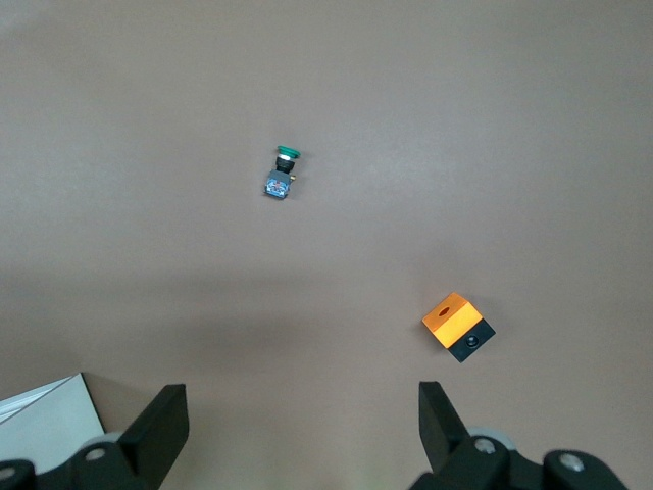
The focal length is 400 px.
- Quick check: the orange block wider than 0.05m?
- Yes
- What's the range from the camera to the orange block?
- 0.588m
